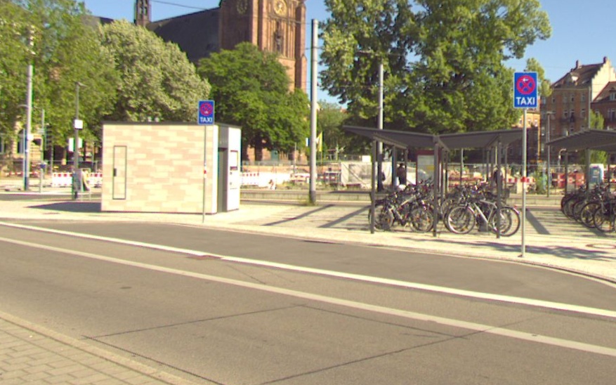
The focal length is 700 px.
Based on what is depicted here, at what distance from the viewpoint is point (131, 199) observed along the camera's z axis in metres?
23.2

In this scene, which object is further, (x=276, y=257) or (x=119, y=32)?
(x=119, y=32)

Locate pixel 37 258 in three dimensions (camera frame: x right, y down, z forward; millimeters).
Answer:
(-4402, 1043, 12260)

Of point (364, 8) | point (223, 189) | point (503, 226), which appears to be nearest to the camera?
point (503, 226)

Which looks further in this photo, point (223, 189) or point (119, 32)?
point (119, 32)

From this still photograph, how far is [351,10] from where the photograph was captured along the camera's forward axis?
62.9 m

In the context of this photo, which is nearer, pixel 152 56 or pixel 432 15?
pixel 432 15

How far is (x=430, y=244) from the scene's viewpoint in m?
14.5

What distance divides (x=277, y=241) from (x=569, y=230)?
8.52m

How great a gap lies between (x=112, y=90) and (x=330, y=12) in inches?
888

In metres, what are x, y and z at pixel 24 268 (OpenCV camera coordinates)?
(-4.12, 1.07, 10.95)

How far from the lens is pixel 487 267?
10901mm

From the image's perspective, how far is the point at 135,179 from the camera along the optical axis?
23.1m

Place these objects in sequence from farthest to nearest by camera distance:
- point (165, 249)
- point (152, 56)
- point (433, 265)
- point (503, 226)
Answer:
point (152, 56) > point (503, 226) > point (165, 249) > point (433, 265)

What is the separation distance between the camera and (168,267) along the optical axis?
11339mm

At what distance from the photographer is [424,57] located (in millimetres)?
67482

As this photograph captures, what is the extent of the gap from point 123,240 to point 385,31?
187 ft

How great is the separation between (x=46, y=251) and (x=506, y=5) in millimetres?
48995

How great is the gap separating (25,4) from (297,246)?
200ft

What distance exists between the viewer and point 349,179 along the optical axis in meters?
48.1

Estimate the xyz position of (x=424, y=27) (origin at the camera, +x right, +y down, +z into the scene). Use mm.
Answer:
(10077, -13865, 59090)

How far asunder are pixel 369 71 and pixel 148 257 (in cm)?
4981

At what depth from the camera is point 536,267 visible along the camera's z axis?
35.8 feet
